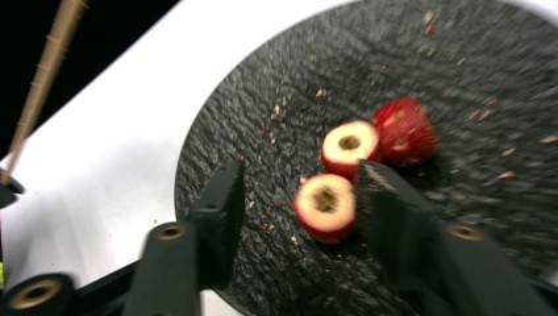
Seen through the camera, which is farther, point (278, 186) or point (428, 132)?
point (278, 186)

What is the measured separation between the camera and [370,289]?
0.107m

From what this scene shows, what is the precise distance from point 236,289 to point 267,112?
0.374 feet

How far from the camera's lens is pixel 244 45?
0.935 ft

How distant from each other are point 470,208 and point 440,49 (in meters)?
0.093

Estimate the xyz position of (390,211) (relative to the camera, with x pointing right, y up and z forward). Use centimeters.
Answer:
(2.9, -1.4, 7.3)

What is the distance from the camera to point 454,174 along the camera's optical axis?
12.1cm

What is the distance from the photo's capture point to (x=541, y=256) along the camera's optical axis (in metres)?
0.089

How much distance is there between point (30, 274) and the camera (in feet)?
0.779

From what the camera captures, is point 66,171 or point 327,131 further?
point 66,171

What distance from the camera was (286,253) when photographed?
0.438ft

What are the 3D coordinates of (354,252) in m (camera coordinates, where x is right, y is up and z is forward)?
(0.032, -0.040, 0.121)

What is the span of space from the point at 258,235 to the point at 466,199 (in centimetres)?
9.4

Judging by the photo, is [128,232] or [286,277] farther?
[128,232]

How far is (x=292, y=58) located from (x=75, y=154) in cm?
27.6

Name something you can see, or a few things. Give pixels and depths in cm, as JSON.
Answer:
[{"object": "plate", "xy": [459, 78], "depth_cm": 14.2}]

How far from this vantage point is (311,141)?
0.555 feet

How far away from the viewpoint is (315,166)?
159 mm
